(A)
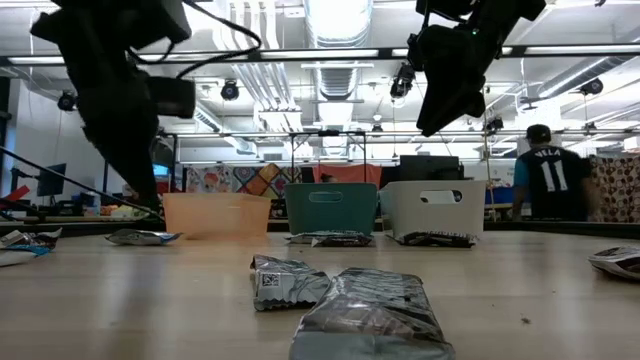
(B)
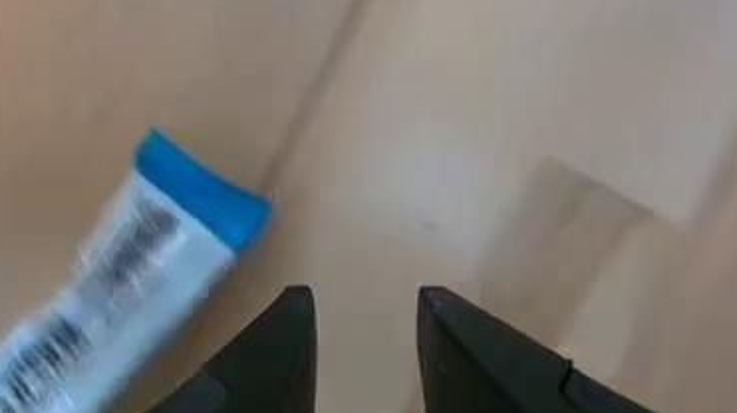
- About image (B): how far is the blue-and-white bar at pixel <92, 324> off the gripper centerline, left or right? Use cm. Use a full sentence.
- To line the gripper up with the blue-and-white bar at pixel <92, 324>, it needs to move 5.9 cm left.
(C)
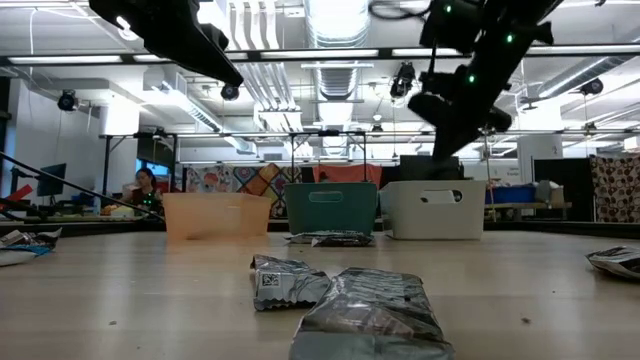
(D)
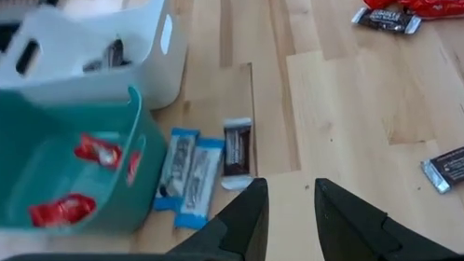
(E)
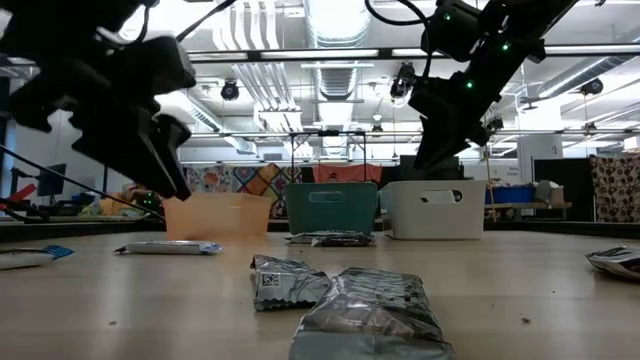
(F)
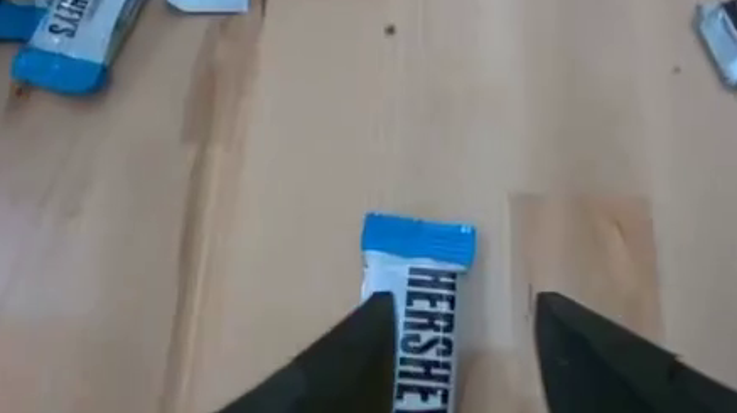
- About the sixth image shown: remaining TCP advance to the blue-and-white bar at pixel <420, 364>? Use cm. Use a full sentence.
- The forward offset of the blue-and-white bar at pixel <420, 364> from the gripper's fingertips along the tool axis is 2.9 cm.
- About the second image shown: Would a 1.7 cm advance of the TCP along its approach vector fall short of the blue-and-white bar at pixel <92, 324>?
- Yes.
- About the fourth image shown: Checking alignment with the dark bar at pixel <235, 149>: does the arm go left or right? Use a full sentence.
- The dark bar at pixel <235, 149> lies to the gripper's left.
